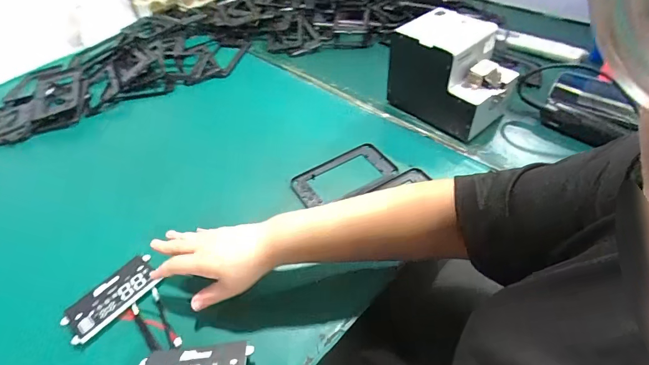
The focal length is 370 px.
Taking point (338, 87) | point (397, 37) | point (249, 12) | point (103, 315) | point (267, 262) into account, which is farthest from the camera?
point (249, 12)

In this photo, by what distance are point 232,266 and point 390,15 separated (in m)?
0.769

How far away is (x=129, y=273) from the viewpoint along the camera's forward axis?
0.495 meters

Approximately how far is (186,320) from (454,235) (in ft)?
1.087

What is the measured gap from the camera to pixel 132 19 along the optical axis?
3.751 feet

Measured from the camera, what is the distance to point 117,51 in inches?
37.36

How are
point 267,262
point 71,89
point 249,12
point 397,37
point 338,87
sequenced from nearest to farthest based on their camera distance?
1. point 267,262
2. point 397,37
3. point 338,87
4. point 71,89
5. point 249,12

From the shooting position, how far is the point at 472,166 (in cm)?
59.6

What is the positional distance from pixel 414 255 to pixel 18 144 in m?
0.811

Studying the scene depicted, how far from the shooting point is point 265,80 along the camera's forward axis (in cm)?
85.2

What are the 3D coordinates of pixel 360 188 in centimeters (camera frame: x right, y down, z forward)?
(5.7, 0.9, 58.3)

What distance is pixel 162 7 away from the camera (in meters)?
1.101

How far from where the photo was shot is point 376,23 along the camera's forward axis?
923 mm

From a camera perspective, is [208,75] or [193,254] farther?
[208,75]

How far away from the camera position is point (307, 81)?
2.688ft

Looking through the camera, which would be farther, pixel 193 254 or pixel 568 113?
pixel 568 113

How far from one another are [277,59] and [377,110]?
30.5cm

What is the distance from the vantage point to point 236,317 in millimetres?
455

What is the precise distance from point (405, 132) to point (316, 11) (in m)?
0.533

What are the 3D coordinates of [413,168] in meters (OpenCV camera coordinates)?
(0.142, -0.022, 0.595)

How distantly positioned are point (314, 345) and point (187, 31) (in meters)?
0.887

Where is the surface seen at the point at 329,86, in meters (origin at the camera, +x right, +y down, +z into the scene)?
(0.011, -0.201, 0.782)
